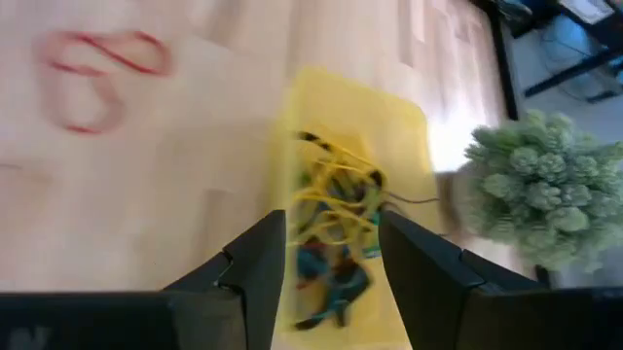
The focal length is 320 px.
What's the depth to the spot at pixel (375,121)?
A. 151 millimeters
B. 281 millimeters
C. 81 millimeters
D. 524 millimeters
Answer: B
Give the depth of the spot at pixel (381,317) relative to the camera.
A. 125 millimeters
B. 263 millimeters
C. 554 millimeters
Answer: B
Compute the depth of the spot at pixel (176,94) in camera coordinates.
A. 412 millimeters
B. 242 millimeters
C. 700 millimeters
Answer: B
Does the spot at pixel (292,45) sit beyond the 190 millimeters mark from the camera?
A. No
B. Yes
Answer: B
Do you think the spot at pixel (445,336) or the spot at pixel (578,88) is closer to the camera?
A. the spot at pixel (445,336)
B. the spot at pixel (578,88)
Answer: A
